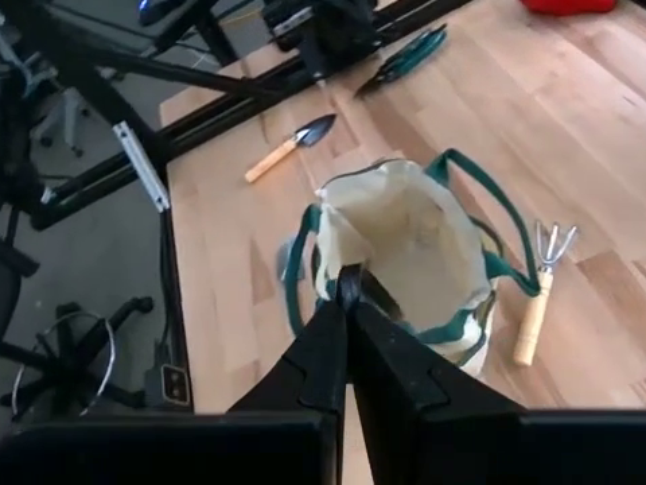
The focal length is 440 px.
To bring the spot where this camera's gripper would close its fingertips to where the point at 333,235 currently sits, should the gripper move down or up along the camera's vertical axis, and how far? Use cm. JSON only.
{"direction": "up", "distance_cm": 2.6}

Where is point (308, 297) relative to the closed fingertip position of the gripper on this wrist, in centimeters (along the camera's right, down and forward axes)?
(-2.5, 4.9, 43.1)

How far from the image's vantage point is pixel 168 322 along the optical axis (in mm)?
590

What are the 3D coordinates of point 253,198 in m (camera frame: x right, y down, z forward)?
(-0.106, -0.067, 0.660)

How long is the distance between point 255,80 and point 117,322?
1.321 meters

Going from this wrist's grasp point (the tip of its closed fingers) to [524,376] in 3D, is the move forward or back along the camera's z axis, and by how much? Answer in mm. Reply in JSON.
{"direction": "forward", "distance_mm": 305}

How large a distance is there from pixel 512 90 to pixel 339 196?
0.333 meters

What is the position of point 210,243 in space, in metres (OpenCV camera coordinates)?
(-0.168, 0.001, 0.645)

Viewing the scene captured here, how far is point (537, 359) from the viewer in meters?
0.418

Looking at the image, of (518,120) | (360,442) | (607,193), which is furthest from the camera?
(518,120)

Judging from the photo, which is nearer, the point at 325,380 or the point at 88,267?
the point at 325,380

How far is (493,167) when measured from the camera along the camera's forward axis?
1.778ft

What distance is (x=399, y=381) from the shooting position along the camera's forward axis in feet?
0.215

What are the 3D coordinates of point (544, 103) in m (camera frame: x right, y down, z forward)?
(0.283, -0.179, 0.563)

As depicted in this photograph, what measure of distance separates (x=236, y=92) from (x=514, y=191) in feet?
1.517

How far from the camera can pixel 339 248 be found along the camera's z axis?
45.0 cm

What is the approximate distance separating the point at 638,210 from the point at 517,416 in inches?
20.54

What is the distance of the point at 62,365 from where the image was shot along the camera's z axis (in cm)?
156.6

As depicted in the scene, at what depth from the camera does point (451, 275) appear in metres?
0.479

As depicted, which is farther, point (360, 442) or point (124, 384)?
point (124, 384)

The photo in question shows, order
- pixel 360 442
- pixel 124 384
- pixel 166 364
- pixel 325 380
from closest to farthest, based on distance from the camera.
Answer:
pixel 325 380, pixel 360 442, pixel 166 364, pixel 124 384

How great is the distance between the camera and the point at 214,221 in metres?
0.664

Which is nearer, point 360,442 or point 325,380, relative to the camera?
point 325,380

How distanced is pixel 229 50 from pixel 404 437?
1.744 metres

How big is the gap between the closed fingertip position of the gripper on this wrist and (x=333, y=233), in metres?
0.319

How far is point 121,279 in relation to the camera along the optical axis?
6.247ft

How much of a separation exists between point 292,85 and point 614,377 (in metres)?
0.609
